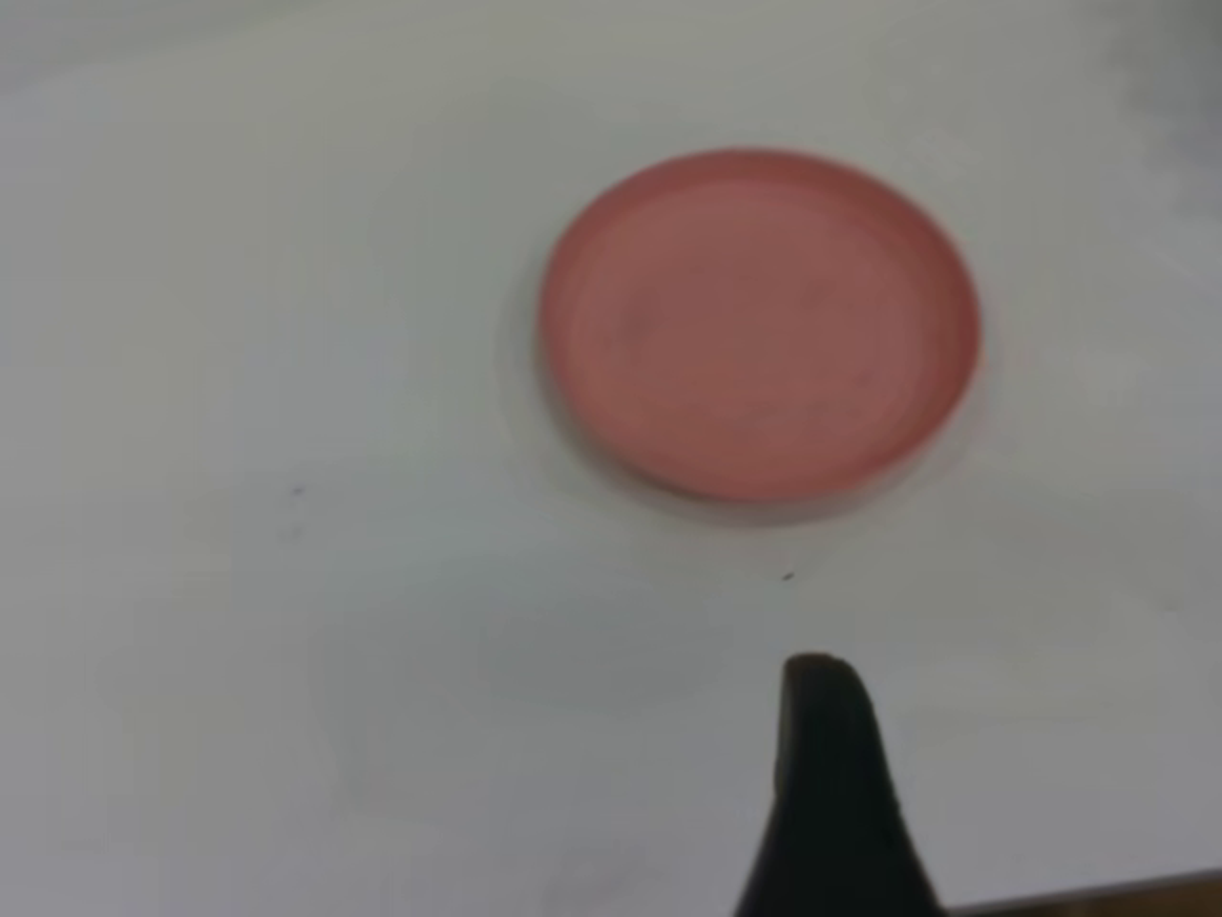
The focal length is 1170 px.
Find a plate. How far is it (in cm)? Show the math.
Location: (762, 321)
Edges: (539, 326), (980, 326)
Size in pixels = 980 − 539 = 441 px
Physical size ≈ 20.0 cm
Depth = focal length × physical size / size in pixels = 1170 × 20.0 / 441 = 53.1 cm
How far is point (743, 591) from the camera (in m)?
0.481
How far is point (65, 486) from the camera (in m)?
0.503
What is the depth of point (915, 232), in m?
0.559
